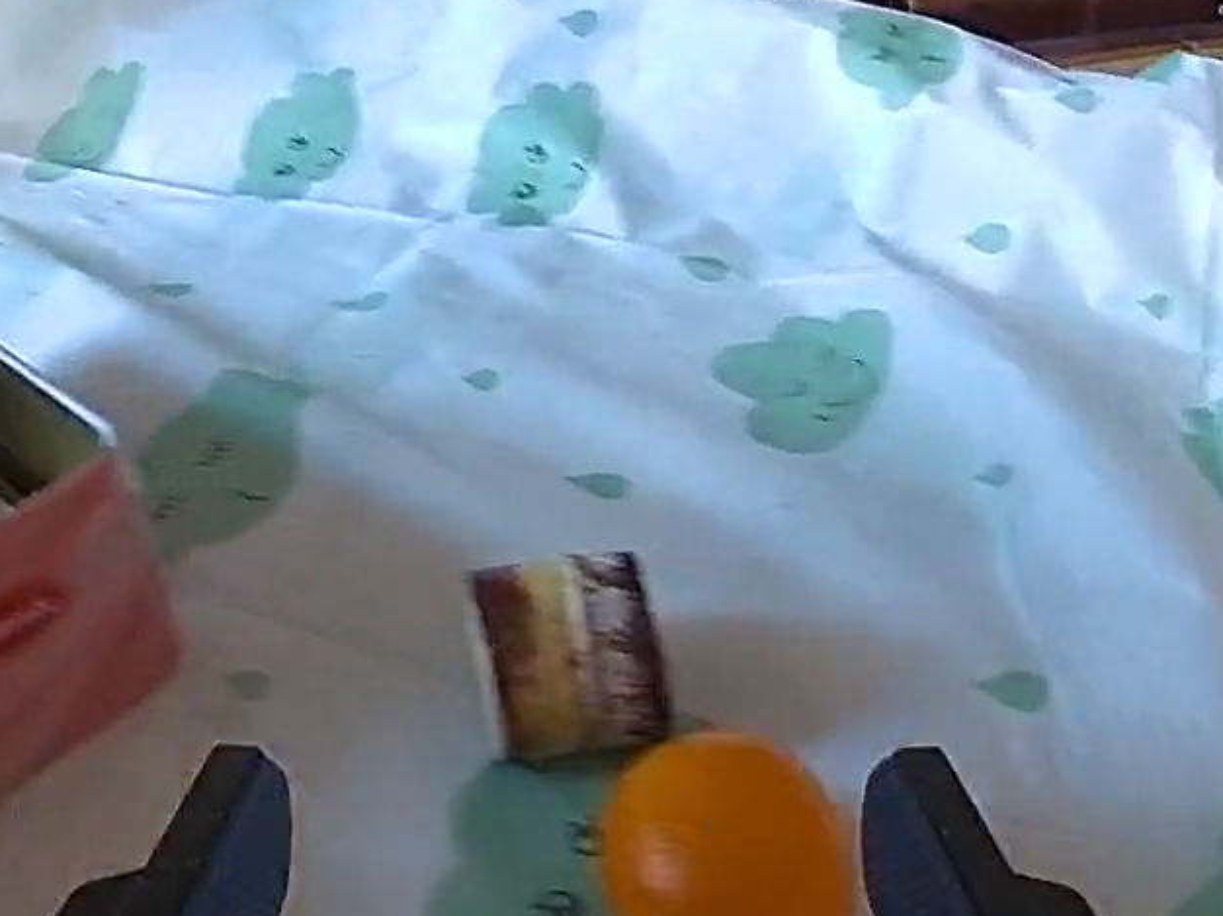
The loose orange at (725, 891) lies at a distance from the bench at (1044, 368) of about 18.8 centimetres.
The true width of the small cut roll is 2.7 centimetres.
